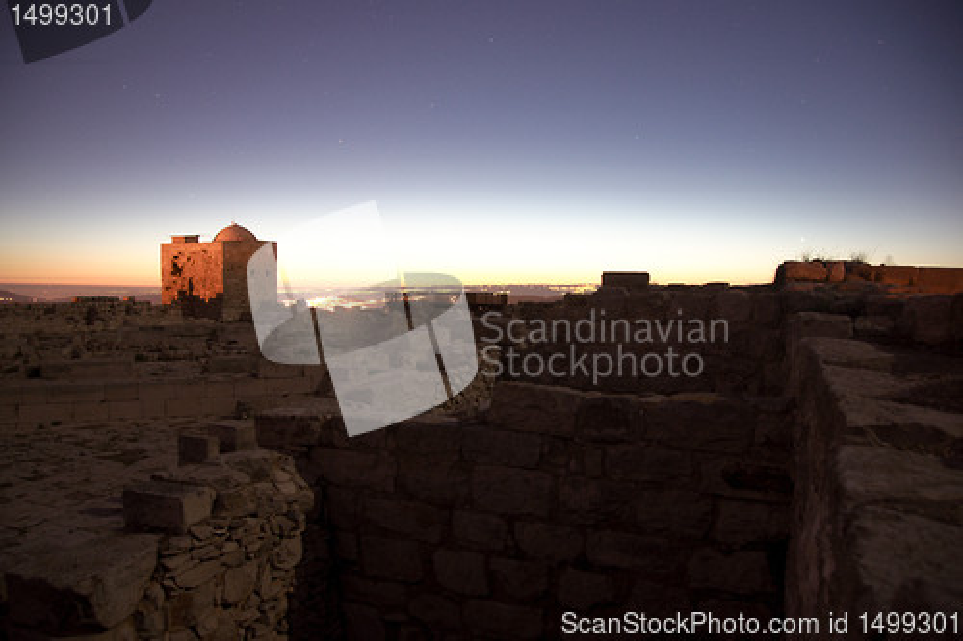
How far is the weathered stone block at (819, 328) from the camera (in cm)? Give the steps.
Edges: (786, 326), (853, 323)
Actual span ≈ 37.9 cm
Apparent span = √((853 − 786)² + (326 − 323)²) = 67 px
Focal length ≈ 550 px
Distance = focal length × actual span ÷ apparent span = 550 × 37.9 ÷ 67 = 311.1 cm
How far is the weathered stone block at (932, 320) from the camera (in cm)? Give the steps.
Edges: (902, 319), (962, 319)
Actual span ≈ 29.1 cm
Apparent span = 962 − 902 = 60 px
Distance = focal length × actual span ÷ apparent span = 550 × 29.1 ÷ 60 = 266.8 cm
